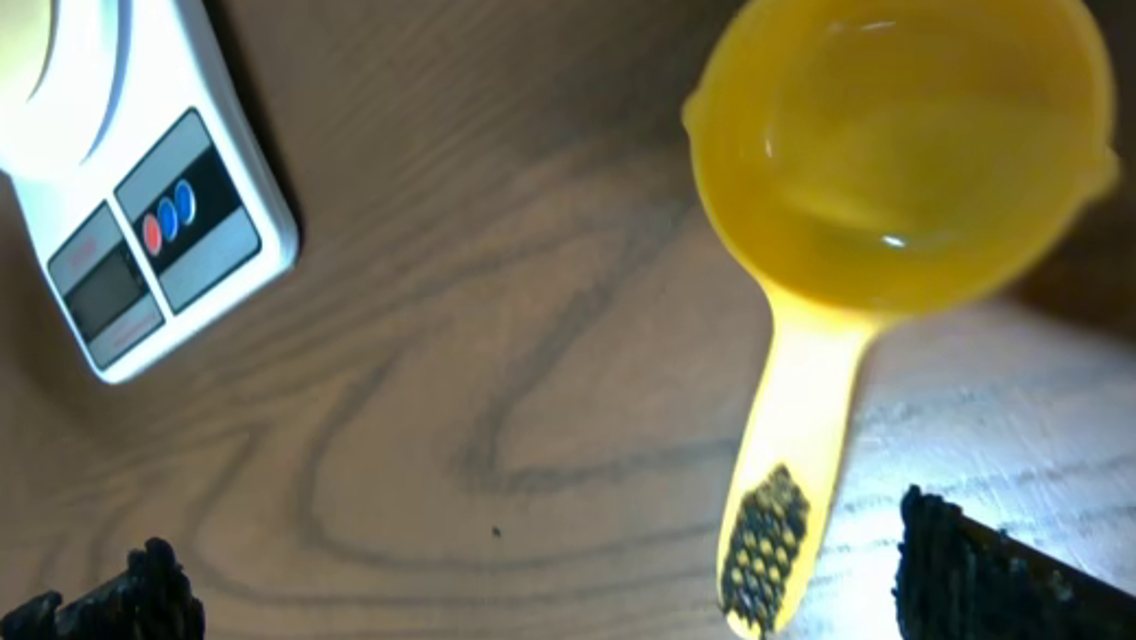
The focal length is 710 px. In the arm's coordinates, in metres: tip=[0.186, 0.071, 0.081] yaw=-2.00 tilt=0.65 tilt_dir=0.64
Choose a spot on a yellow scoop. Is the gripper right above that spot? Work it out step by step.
Yellow scoop: pixel (896, 145)
Where the gripper would land: (743, 434)
Error right in the image: about 0.031 m
Error up in the image: about 0.067 m
Image right, in the arm's axes = (cos(yaw), sin(yaw)) = (cos(-2.00), sin(-2.00)) = (-0.416, -0.909)
Image up, in the arm's axes = (-sin(yaw), cos(yaw)) = (0.909, -0.416)
Move = error right * image right + error up * image up = 0.031 * (-0.416, -0.909) + 0.067 * (0.909, -0.416) = (0.048, -0.056) m
New position = tip + move = (0.186, 0.071) + (0.048, -0.056) = (0.234, 0.015) m
Distance to move = sqrt(0.048^2 + (-0.056)^2) = 0.074 m
Lined up (within 0.02 m)? 0.074 >= 0.02, so no
